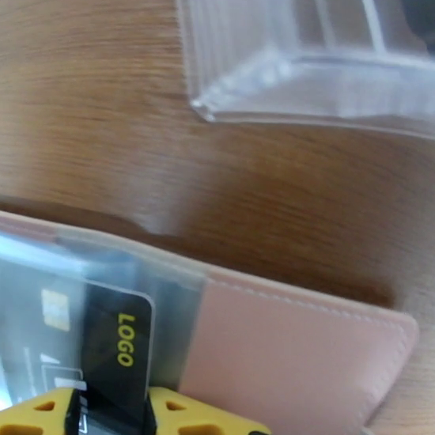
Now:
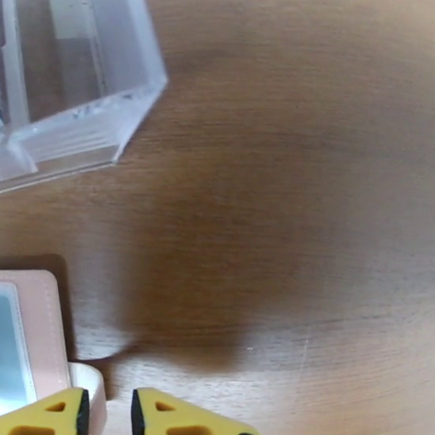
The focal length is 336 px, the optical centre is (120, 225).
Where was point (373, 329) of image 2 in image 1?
out of view
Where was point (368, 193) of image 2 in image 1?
out of view
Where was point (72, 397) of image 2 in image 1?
on the gripper
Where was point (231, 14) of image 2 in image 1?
out of view
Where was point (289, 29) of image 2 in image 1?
out of view
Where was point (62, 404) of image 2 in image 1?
on the gripper
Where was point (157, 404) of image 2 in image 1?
on the gripper
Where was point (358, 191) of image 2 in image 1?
out of view
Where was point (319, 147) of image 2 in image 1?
out of view
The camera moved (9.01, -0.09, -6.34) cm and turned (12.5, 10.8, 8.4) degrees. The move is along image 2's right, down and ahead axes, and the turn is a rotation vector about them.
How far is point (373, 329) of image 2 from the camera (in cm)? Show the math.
Same point in image 1: out of view, so can't triangulate
Depth ≈ 10.2 cm
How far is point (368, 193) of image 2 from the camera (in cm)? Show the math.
Same point in image 1: out of view, so can't triangulate
Depth ≈ 9.9 cm
